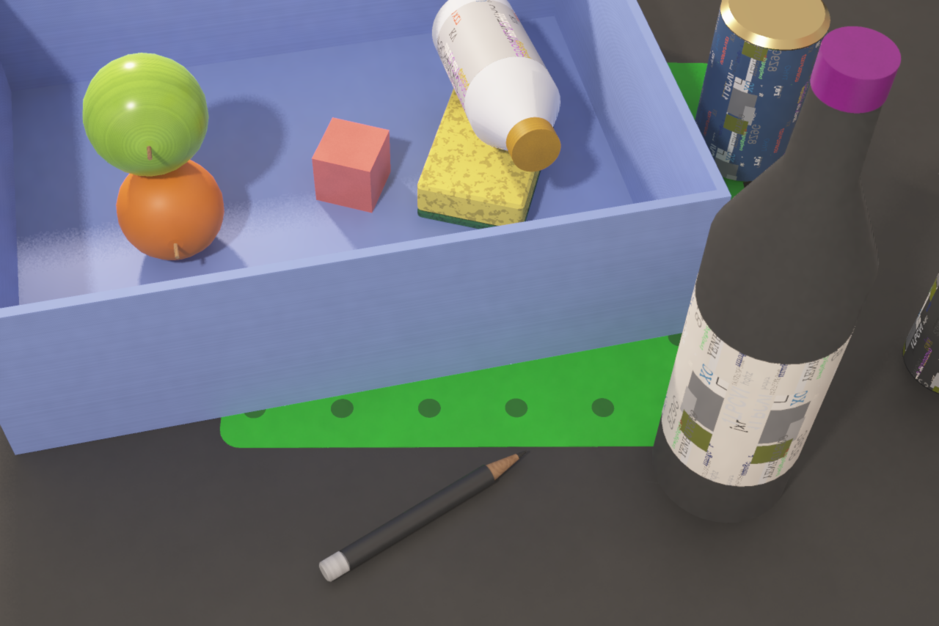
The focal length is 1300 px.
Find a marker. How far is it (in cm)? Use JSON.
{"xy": [414, 518], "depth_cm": 69.0}
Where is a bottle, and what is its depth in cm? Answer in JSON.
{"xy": [499, 80], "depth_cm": 77.2}
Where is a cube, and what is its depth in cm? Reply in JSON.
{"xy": [351, 165], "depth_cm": 80.4}
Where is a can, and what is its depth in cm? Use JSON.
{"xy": [758, 80], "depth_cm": 78.5}
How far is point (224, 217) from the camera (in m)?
0.83
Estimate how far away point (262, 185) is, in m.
0.84
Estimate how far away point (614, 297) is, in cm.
73.7
